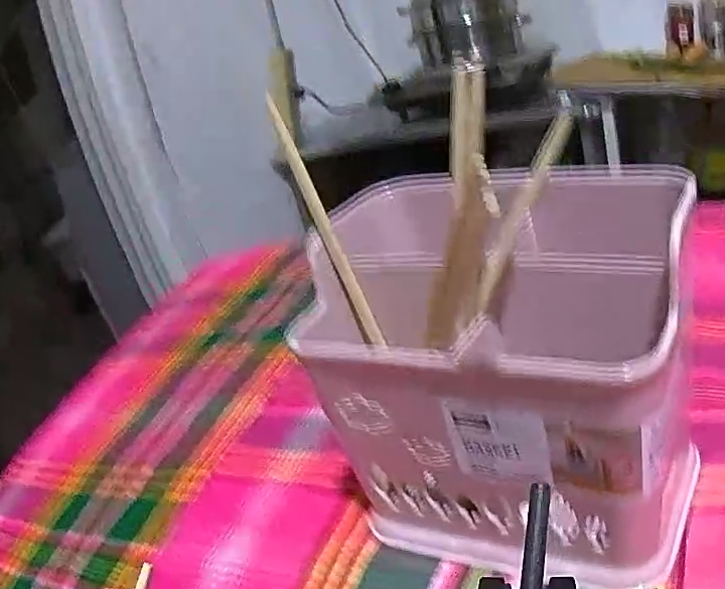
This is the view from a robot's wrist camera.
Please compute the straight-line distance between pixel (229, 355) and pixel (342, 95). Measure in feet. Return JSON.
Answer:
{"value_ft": 4.0}
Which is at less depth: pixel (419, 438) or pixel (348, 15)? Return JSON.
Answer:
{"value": "pixel (419, 438)"}
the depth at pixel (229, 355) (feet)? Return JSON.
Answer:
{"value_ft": 1.7}
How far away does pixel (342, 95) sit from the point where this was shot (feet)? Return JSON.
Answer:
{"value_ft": 5.2}
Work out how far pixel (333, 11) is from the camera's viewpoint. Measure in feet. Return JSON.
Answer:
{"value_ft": 5.0}
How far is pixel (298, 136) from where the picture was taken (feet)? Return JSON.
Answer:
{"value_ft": 4.6}
